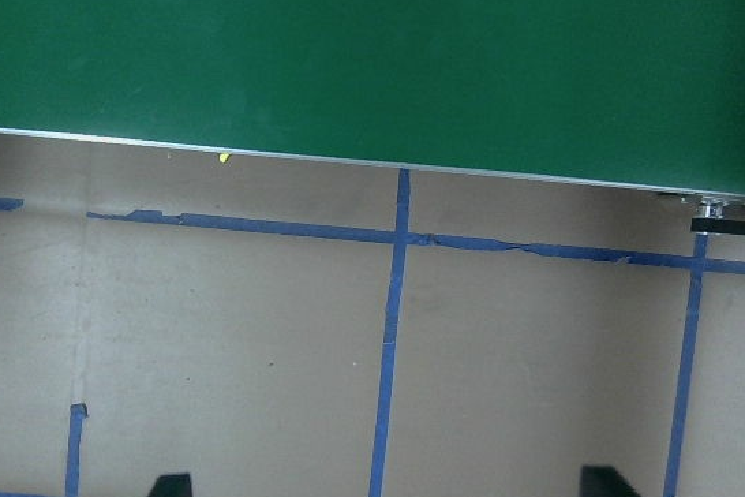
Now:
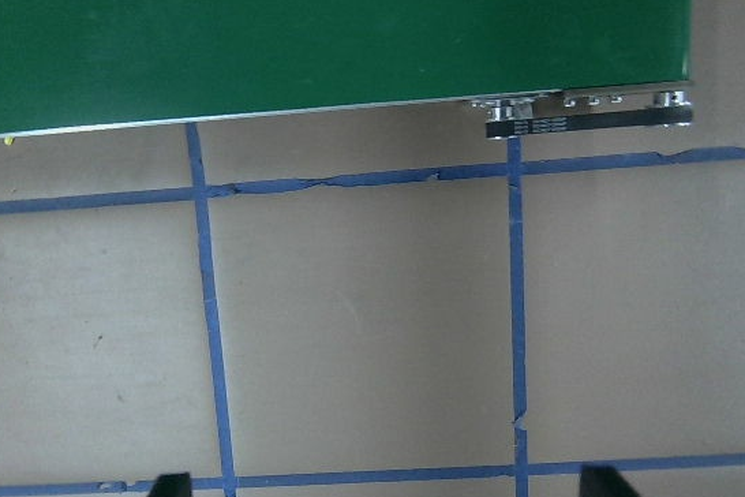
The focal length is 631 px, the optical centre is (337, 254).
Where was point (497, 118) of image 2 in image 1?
[706, 215]
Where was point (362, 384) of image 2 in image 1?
[522, 449]
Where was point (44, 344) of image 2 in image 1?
[210, 363]
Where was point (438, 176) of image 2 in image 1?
[629, 260]
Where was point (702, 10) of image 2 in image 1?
out of view
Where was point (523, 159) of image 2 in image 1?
[707, 255]
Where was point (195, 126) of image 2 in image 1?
[409, 173]
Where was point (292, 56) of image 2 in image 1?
[554, 129]
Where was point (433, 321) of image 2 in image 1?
[601, 396]
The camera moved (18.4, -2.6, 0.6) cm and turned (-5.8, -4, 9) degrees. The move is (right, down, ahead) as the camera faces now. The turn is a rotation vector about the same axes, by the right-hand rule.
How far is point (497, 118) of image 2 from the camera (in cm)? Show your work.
In image 1: (706, 215)
Lens distortion: small
With the camera's turn undone = (706, 215) rotated by (5.8, 4, -9) degrees = (758, 82)
Disparity in x = 758 − 497 = 261 px
Pixels from centre = 758 − 337 = 421 px
Depth = (focal length × move right − pixels from centre × move ahead) / disparity = (631 × 18.4 − 421 × 0.6) / 261 = (11610.4 − 252.6) / 261 = 11357.8 / 261 = 43.5 cm
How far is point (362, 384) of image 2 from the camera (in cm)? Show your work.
In image 1: (522, 449)
Lens distortion: small
With the camera's turn undone = (522, 449) rotated by (5.8, 4, -9) degrees = (589, 351)
Disparity in x = 589 − 362 = 227 px
Pixels from centre = 589 − 337 = 252 px
Depth = (focal length × move right − pixels from centre × move ahead) / disparity = (631 × 18.4 − 252 × 0.6) / 227 = (11610.4 − 151.2) / 227 = 11459.2 / 227 = 50.5 cm
